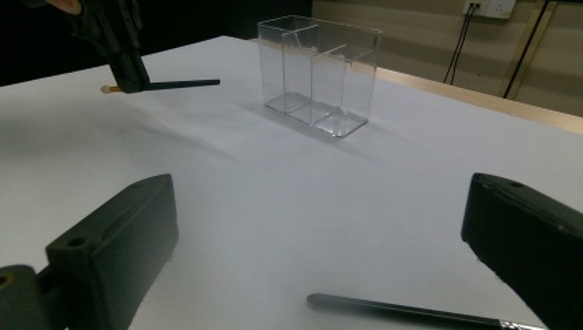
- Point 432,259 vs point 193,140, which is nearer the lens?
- Point 432,259.
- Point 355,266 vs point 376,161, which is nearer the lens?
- Point 355,266.
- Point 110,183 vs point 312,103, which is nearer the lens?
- Point 110,183.
